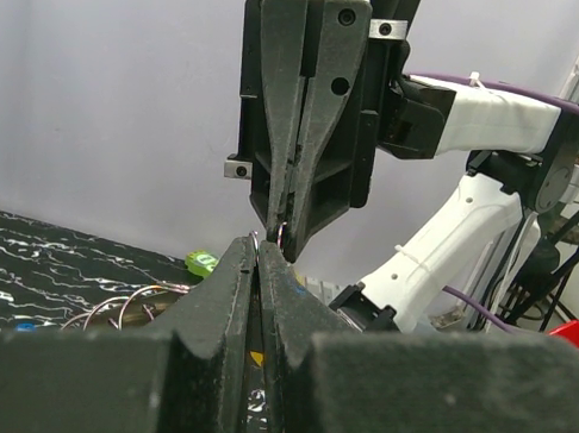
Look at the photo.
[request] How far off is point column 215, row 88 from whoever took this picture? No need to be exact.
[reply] It's 689 millimeters away.
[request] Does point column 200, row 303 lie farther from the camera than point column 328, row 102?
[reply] No.
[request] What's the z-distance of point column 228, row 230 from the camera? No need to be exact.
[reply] About 780 millimeters.
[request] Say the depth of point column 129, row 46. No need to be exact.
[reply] Point column 129, row 46 sits about 665 millimeters away.
